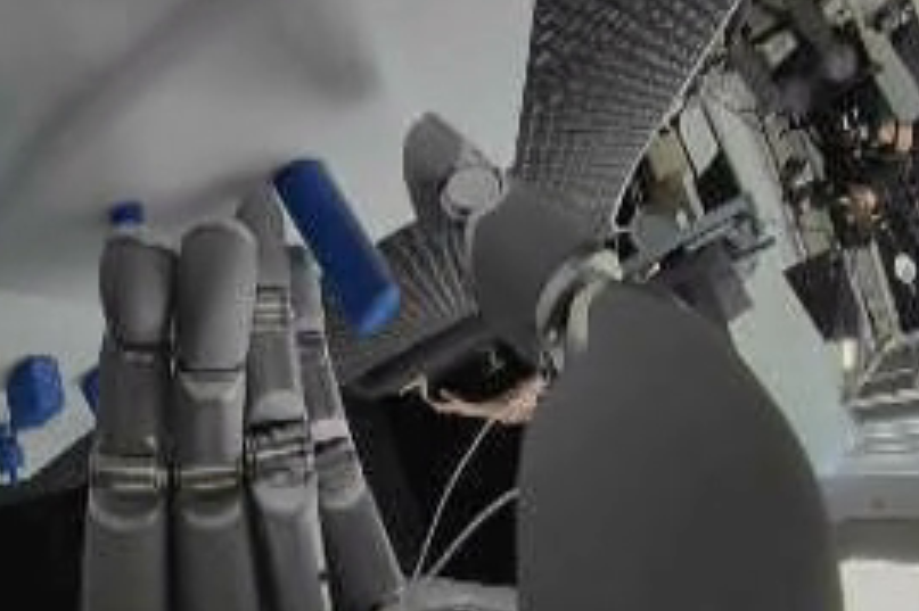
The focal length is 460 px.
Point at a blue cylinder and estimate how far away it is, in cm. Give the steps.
Pixel: (360, 285)
Edges: (297, 163), (383, 325)
Size in pixels = √((383 - 297)² + (325 - 163)²) = 183 px
Physical size ≈ 4.7 cm
Depth = focal length × physical size / size in pixels = 460 × 4.7 / 183 = 11.8 cm
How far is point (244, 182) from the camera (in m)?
0.128
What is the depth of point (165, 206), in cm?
11.5
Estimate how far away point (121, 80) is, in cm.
7.6
